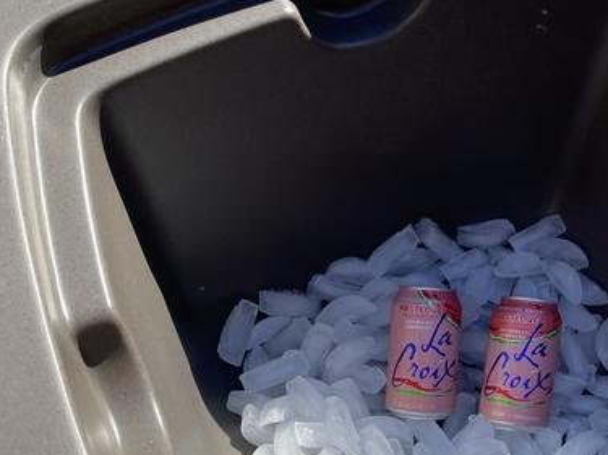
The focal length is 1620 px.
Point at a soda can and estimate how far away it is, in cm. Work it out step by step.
Position in the image: (423, 353)
Endpoints: (419, 416), (428, 289)
Size in pixels = √((428 − 419)² + (416 − 289)²) = 127 px
Actual size ≈ 11.6 cm
Distance from the camera = focal length × actual size / size in pixels = 1620 × 11.6 / 127 = 148.0 cm
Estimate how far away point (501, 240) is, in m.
1.596
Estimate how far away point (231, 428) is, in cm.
148.6
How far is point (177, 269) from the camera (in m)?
1.433
